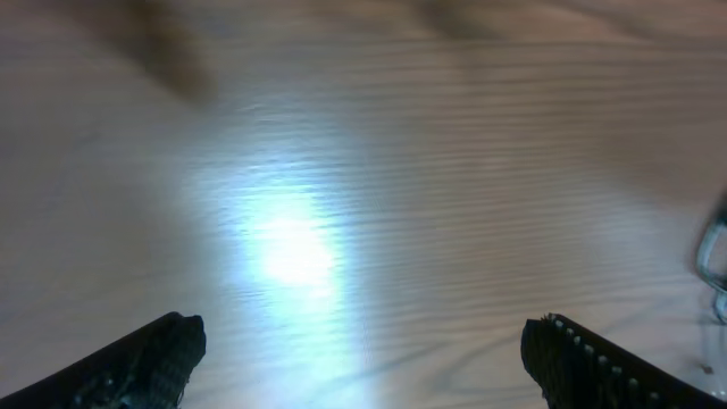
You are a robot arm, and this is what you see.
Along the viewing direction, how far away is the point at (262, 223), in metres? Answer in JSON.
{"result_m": 0.163}
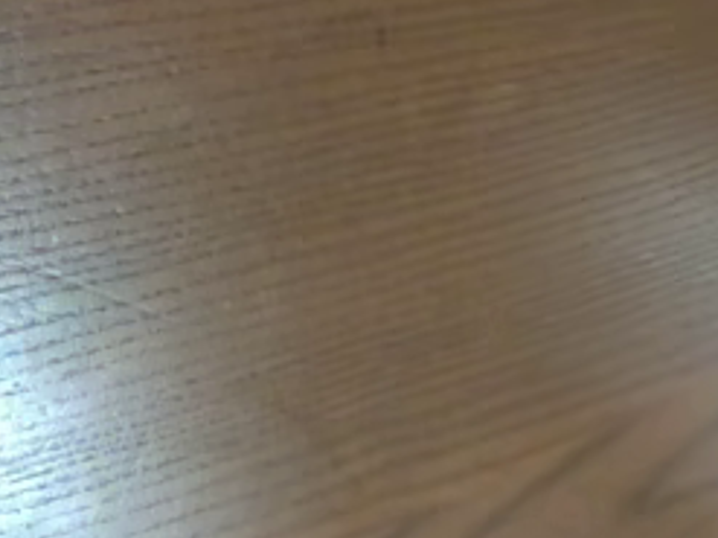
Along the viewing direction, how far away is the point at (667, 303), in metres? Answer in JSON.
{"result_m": 0.295}
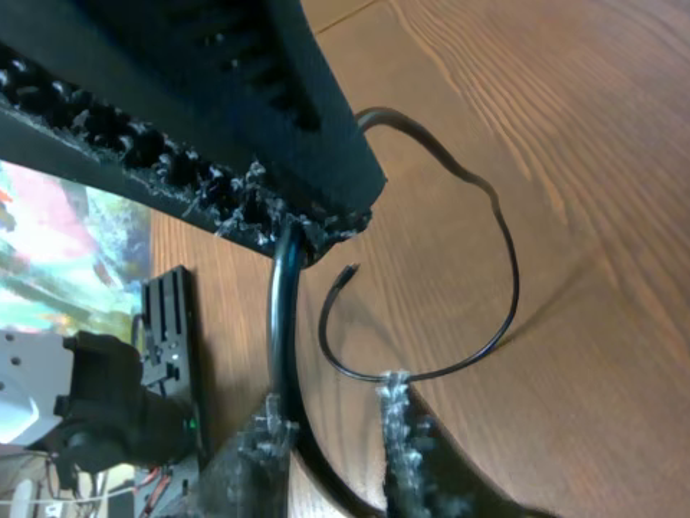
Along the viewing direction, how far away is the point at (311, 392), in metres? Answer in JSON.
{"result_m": 0.433}
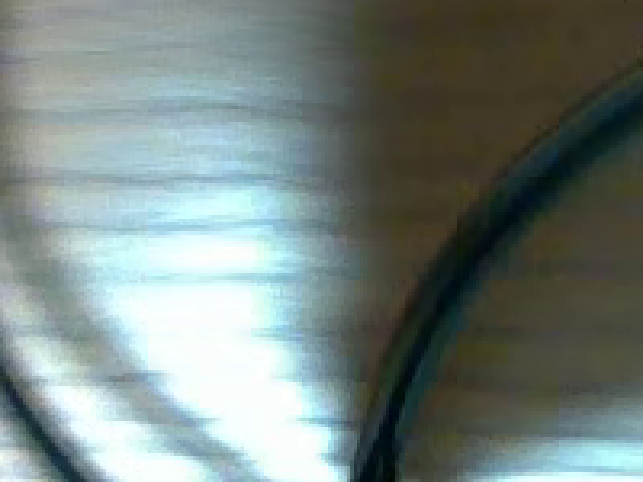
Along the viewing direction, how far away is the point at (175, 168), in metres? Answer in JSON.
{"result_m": 0.097}
